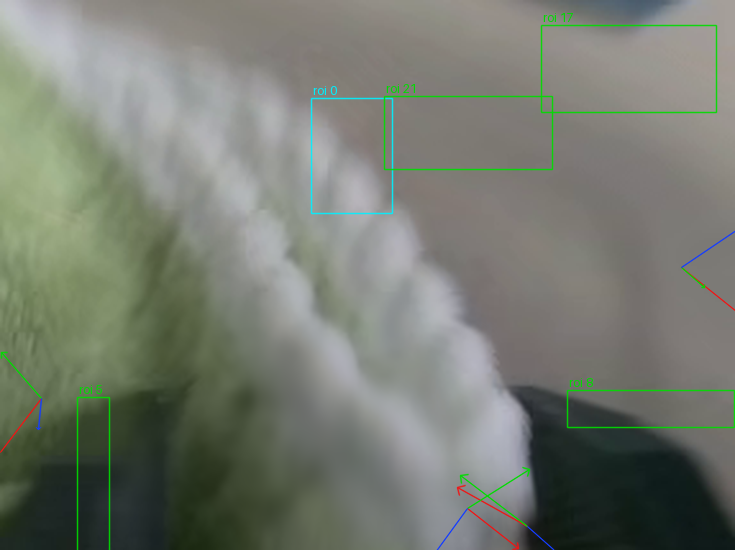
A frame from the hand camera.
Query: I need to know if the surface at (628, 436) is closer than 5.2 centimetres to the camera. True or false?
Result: False
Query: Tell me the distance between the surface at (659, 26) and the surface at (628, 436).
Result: The Euclidean distance from the surface at (659, 26) to the surface at (628, 436) measures 34.1 centimetres.
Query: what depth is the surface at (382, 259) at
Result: The distance from the camera to the surface at (382, 259) is 10.6 centimetres.
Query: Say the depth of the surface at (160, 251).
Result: Measured from the camera, the surface at (160, 251) is 10.4 centimetres away.
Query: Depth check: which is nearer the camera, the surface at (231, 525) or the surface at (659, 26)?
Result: Between the surface at (231, 525) and the surface at (659, 26), the lens is nearest to the surface at (231, 525).
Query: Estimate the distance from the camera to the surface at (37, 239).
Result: The range from the camera to the surface at (37, 239) is 9.9 centimetres.
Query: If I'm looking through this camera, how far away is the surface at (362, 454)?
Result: The camera is separated from the surface at (362, 454) by 8.4 centimetres.
